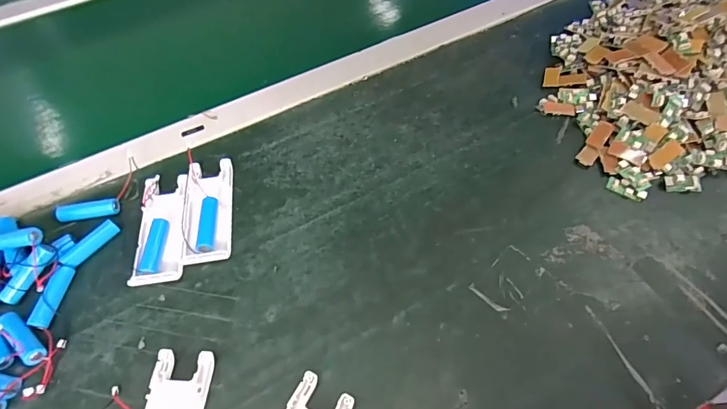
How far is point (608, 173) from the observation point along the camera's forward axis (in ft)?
1.28

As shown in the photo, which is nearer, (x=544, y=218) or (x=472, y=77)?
(x=544, y=218)

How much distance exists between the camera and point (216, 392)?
0.987 feet

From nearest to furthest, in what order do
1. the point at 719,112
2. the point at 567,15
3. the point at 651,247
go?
the point at 651,247
the point at 719,112
the point at 567,15

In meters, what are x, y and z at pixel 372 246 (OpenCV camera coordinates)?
(0.008, 0.036, 0.361)

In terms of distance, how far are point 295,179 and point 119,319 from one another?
0.18m

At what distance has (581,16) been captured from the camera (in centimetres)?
51.5

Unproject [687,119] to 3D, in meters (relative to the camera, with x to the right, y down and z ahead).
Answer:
(0.305, -0.080, 0.397)

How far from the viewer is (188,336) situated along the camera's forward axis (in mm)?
323

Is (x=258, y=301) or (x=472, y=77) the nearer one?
(x=258, y=301)

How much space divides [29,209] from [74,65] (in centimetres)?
49.1

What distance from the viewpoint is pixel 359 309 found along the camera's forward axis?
1.089 ft

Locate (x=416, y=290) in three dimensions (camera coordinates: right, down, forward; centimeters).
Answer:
(4.2, 6.8, 33.7)

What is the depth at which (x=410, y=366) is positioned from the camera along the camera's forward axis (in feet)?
1.01

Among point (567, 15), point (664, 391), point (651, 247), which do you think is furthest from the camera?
point (567, 15)

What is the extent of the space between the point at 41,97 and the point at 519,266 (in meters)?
0.82

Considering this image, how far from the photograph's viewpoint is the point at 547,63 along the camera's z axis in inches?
18.69

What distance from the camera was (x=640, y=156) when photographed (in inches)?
15.33

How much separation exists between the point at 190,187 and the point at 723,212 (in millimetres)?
469

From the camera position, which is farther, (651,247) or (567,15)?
(567,15)

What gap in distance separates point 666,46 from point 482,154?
0.719 ft

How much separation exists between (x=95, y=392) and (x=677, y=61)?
1.902 ft

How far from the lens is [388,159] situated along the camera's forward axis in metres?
0.41
